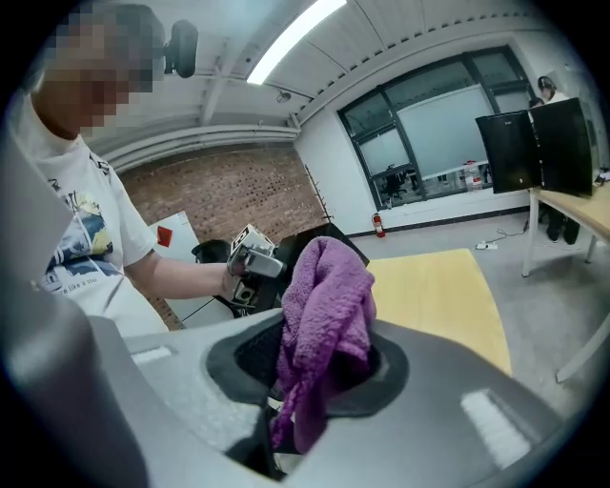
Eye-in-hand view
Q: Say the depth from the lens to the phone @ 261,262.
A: Around 7.9 inches.
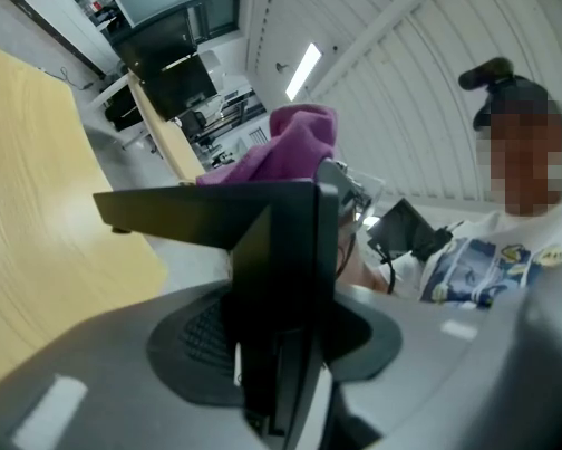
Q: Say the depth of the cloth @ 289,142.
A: Around 4.8 inches.
